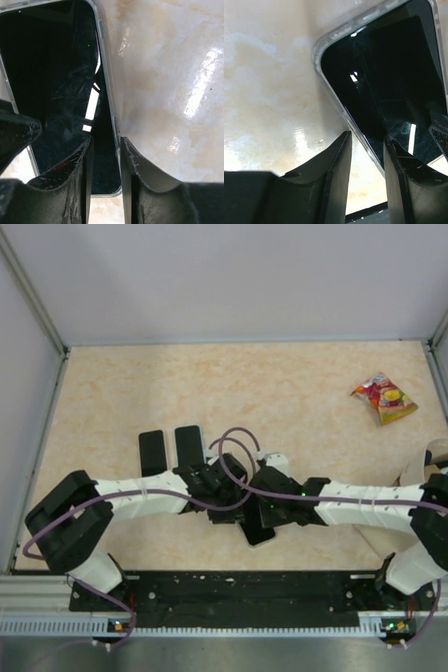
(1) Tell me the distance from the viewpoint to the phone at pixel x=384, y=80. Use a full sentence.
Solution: In this image, the depth of the phone at pixel x=384, y=80 is roughly 0.120 m.
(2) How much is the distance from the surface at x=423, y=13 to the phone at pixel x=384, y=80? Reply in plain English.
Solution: Straight-line distance, the surface at x=423, y=13 to the phone at pixel x=384, y=80: 0.042 m.
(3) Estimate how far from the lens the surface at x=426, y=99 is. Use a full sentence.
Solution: From the lens, the surface at x=426, y=99 is about 0.138 m away.
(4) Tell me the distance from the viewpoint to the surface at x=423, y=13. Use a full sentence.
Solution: Seen from the camera, the surface at x=423, y=13 lies at a depth of 0.103 m.
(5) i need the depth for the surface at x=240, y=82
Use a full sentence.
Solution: The depth of the surface at x=240, y=82 is 0.114 m.
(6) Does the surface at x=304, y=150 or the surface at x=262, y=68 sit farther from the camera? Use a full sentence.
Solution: Between the surface at x=304, y=150 and the surface at x=262, y=68, the one lying at greater depth is the surface at x=304, y=150.
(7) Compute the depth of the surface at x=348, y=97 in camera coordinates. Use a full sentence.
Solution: The distance between the lens and the surface at x=348, y=97 is 0.121 m.
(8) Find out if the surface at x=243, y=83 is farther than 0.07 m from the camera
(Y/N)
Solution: Y
